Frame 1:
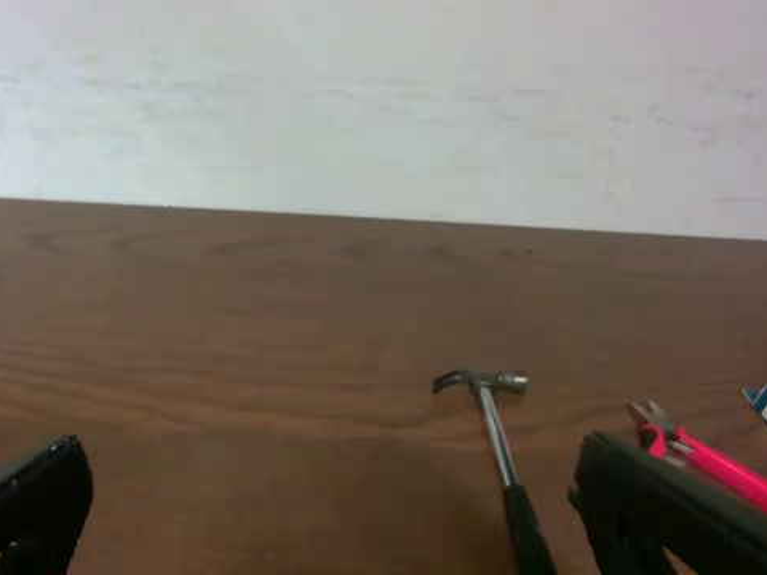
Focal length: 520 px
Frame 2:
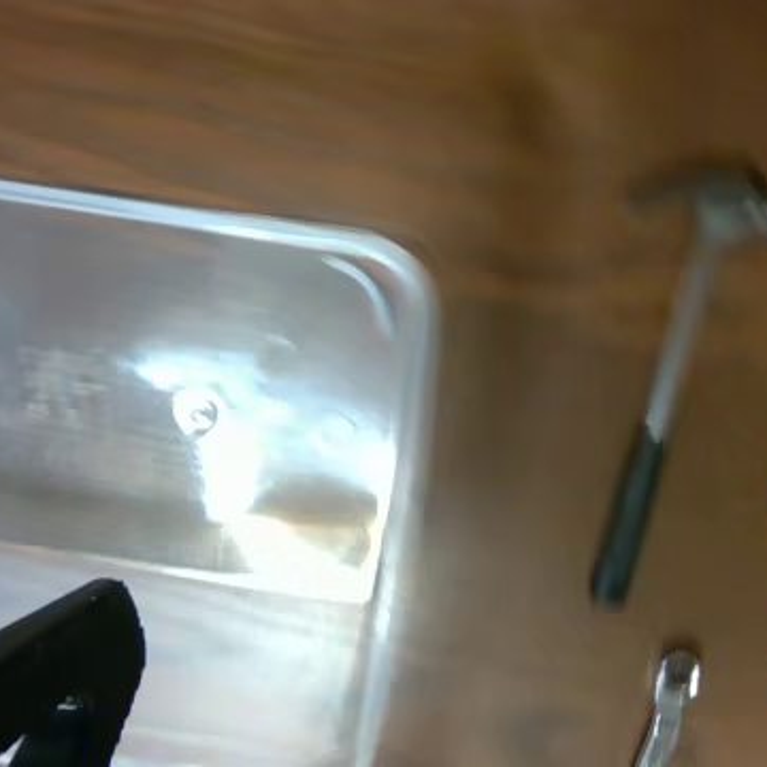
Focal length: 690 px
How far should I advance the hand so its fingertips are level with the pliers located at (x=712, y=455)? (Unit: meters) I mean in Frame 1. Around 0.166 metres.
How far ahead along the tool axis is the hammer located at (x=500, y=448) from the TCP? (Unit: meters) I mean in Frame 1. Around 0.169 metres.
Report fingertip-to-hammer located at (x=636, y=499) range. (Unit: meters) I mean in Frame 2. Around 0.207 metres.
